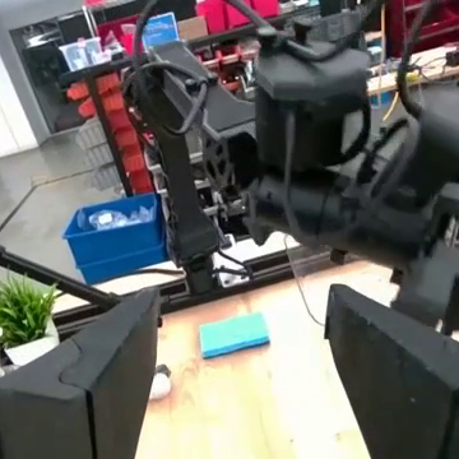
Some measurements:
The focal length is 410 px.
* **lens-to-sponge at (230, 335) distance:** 24.8 inches
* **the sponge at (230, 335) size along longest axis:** 4.1 inches
